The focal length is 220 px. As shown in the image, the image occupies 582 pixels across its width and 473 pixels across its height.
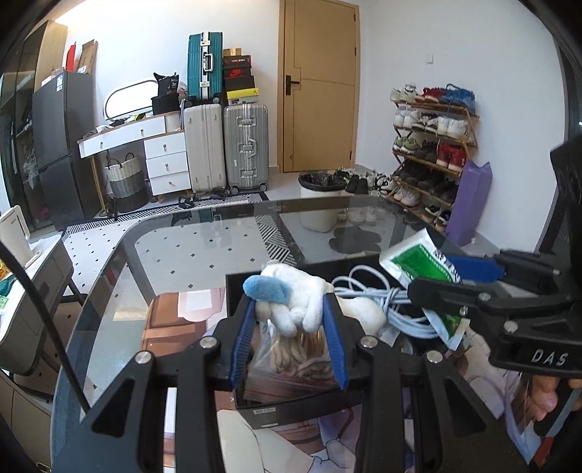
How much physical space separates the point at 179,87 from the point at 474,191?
2.23m

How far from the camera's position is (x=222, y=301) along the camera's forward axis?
0.843 ft

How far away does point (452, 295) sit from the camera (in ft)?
0.31

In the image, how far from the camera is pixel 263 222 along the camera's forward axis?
0.46 metres

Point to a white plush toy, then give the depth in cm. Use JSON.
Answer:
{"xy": [295, 300], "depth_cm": 12.3}

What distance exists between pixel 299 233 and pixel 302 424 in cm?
33.6

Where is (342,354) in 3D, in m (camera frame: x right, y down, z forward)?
(0.019, 0.042, 0.074)

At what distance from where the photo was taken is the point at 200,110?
1.36 meters

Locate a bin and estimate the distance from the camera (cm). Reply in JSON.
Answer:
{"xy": [319, 190], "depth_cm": 111.7}

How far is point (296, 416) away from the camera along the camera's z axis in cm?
11.9

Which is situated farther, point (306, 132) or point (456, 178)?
point (306, 132)

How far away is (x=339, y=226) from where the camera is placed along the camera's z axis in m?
0.46

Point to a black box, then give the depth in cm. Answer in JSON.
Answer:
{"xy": [276, 406], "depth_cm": 9.7}

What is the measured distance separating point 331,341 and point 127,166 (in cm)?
197.7

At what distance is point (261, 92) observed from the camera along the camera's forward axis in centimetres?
181.9

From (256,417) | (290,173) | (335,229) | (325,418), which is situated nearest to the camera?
(256,417)

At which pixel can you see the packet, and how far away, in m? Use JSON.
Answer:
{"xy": [418, 262], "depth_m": 0.133}

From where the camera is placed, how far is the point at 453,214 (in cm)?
114.9

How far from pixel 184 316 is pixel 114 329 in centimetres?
10.4

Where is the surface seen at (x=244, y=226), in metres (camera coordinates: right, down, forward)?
(-0.090, -0.032, 0.442)

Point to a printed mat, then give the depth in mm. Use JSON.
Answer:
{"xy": [175, 320], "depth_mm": 224}

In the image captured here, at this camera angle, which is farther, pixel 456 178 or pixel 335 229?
pixel 456 178

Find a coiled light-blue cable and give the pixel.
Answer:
[378,302]
